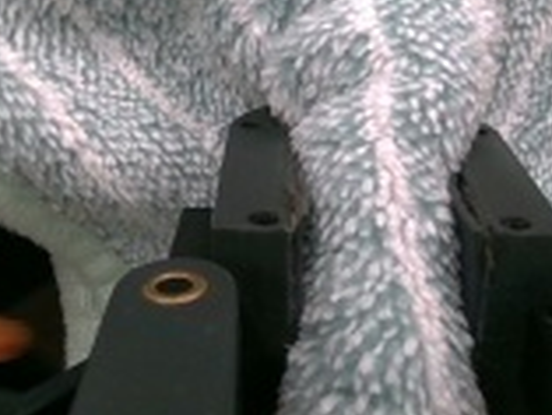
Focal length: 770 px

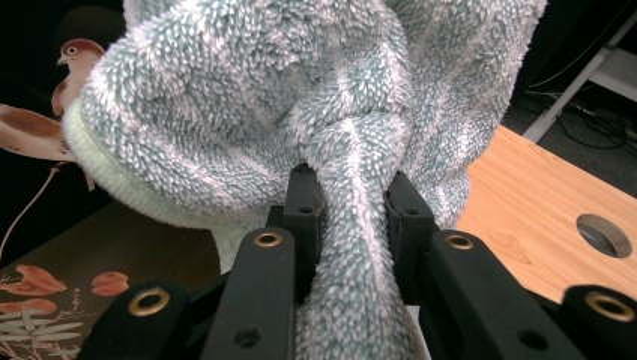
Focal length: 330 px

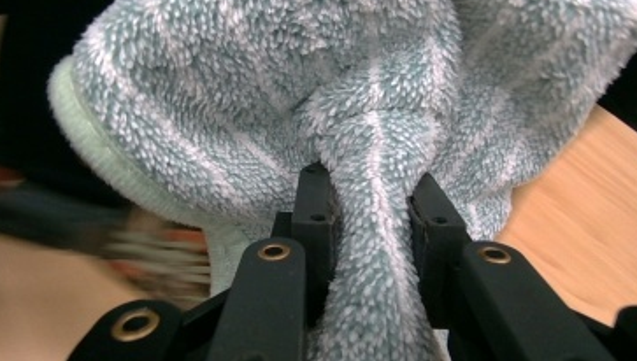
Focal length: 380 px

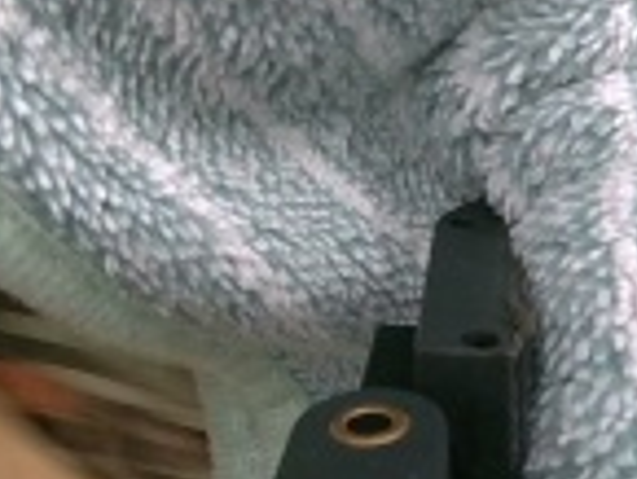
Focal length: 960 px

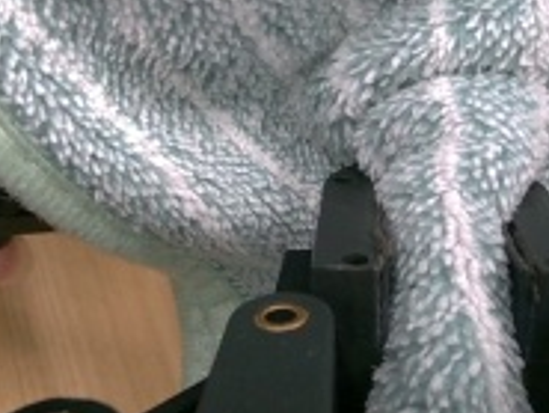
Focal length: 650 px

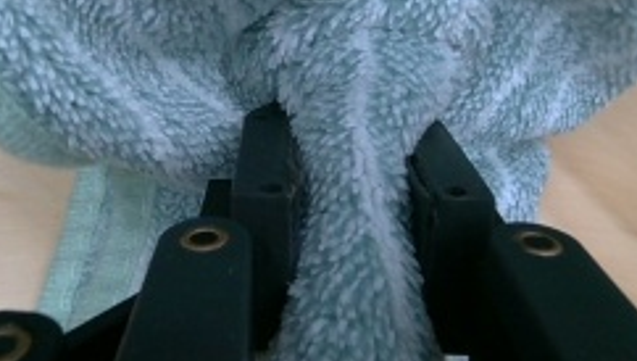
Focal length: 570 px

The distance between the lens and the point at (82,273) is 9.7 centimetres.
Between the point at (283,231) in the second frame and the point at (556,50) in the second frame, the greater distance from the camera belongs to the point at (556,50) in the second frame.
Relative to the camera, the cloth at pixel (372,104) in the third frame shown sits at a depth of 9.7 centimetres.
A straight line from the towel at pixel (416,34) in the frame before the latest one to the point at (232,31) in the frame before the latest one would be 2.6 centimetres long.
